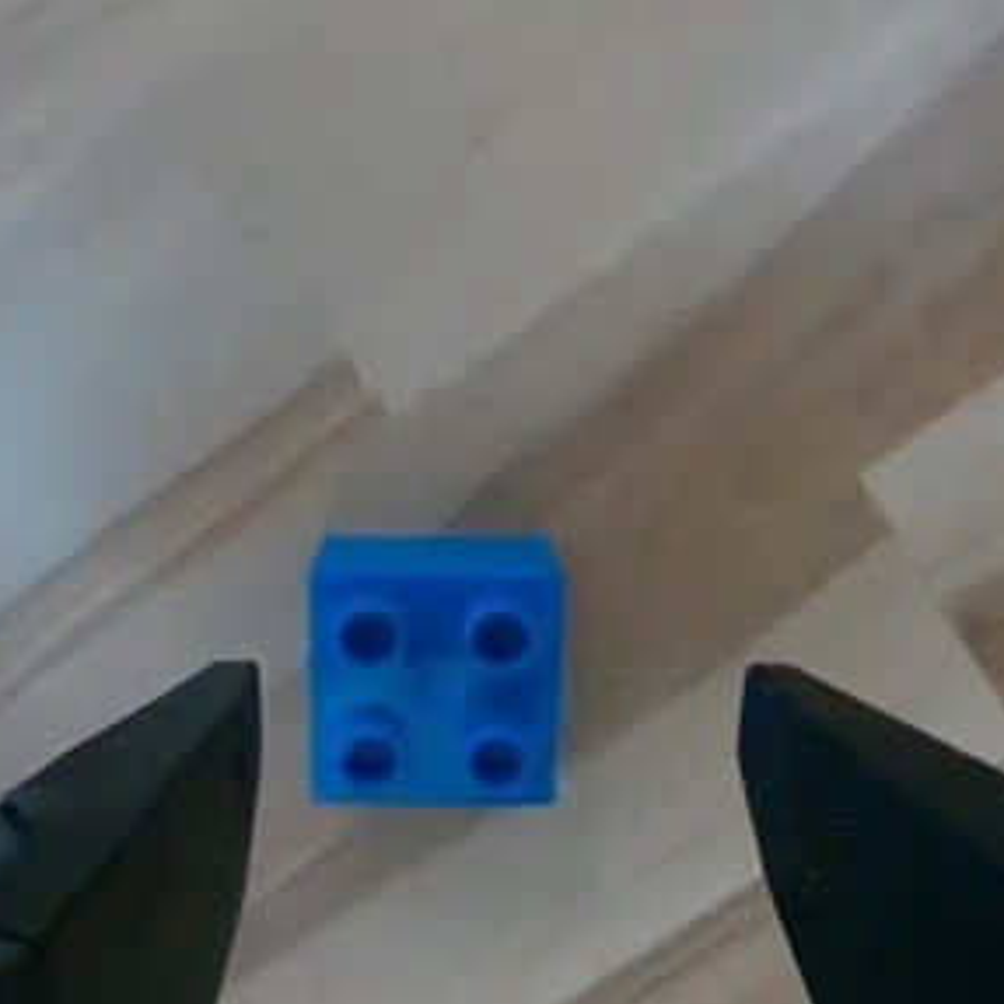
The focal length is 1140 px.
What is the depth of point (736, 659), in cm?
16.0
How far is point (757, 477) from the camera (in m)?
0.155
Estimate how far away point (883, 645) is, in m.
0.160
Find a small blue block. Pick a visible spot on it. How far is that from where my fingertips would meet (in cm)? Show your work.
Where the fingertips would meet: pixel (522, 722), depth ≈ 11.0 cm
Small blue block: pixel (435, 606), depth ≈ 13.9 cm
Forward = object depth − fingertip depth = 13.9 − 11.0 = 2.9 cm
Right of the fingertips ≈ -0.8 cm
Down from the fingertips ≈ -0.9 cm
Distance = √(forward² + right² + down²) = √(2.9² + (-0.8)² + (-0.9)²) = 3.1 cm
